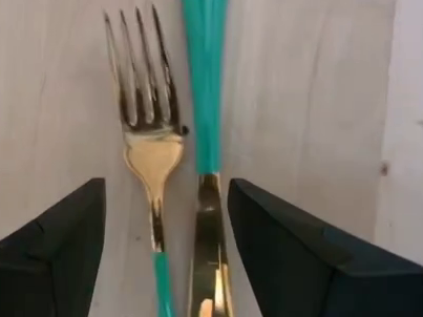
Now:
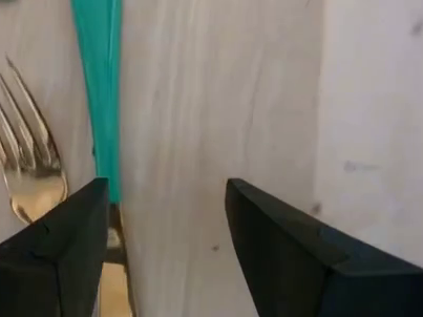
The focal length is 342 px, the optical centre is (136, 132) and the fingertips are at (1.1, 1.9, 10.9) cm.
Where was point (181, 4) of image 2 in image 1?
out of view
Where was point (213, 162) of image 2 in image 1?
[275, 119]
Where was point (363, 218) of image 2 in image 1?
out of view
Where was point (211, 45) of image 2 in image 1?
[271, 0]
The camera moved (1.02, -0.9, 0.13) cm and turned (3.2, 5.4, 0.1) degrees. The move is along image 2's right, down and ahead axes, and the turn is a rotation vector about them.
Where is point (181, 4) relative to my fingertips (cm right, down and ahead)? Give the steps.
Match in image 1: out of view, so can't triangulate
Estimated depth ≈ 14.4 cm
Right of the camera = (x - centre x) * depth / focal length = (181 - 136) * 14.4 / 342 = 1.9 cm
Down from the camera = (y - centre y) * depth / focal length = (4 - 132) * 14.4 / 342 = -5.4 cm
Offset = (right, down, depth) - fingertips = (1.9, -5.4, 14.4) - (1.1, 1.9, 10.9) = (0.8, -7.3, 3.5) cm
Between the fingers? no
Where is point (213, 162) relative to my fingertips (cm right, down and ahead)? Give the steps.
Match in image 1: (275, 119)
Lens distortion: small
Without the rotation = (275, 119) rotated by (-3.2, -5.4, -0.1) degrees = (239, 138)
Parallax in x = 239 - 213 = 26 px
Pixels from centre = 239 - 136 = 103 px
Depth = (focal length * move right - pixels from centre * move ahead) / parallax = (342 * 1.02 - 103 * 0.13) / 26 = (348.84 - 13.39) / 26 = 335.45 / 26 = 12.9 cm
Right of the camera = (x - centre x) * depth / focal length = (213 - 136) * 12.9 / 342 = 2.9 cm
Down from the camera = (y - centre y) * depth / focal length = (162 - 132) * 12.9 / 342 = 1.1 cm
Offset = (right, down, depth) - fingertips = (2.9, 1.1, 12.9) - (1.1, 1.9, 10.9) = (1.8, -0.8, 2.0) cm
Between the fingers? no
